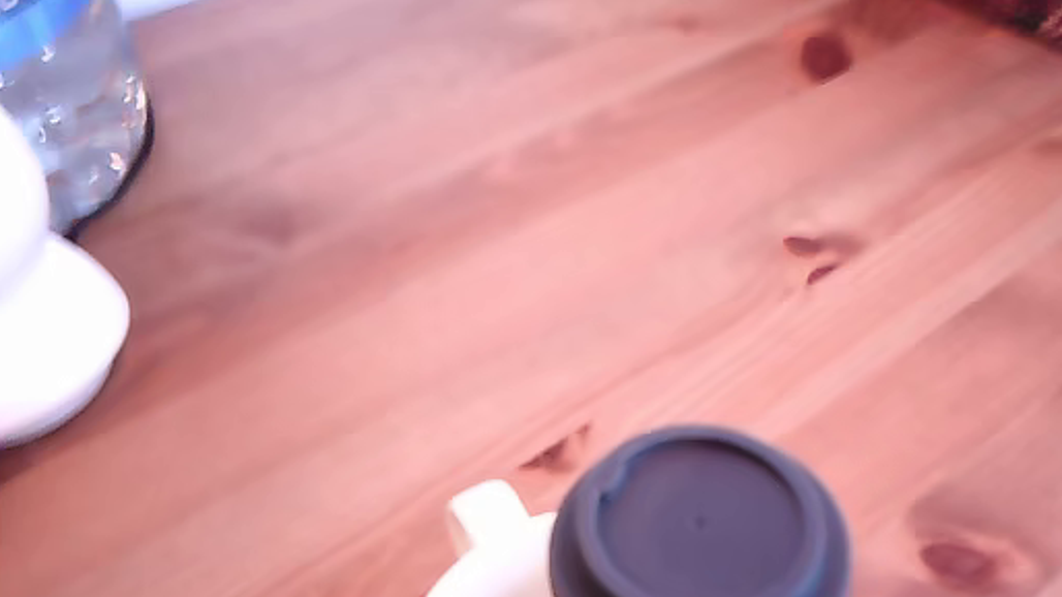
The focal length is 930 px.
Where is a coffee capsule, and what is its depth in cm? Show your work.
Position in the image: (699, 552)
Endpoints: (550, 555), (850, 555)
Size in the image = 850 - 550 = 300 px
Physical size ≈ 3.5 cm
Depth = focal length × physical size / size in the image = 930 × 3.5 / 300 = 10.8 cm
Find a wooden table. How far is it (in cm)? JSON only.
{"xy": [980, 213], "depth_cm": 40.5}
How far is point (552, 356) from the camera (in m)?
0.34
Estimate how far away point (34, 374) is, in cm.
28.6
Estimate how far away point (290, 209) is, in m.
0.38
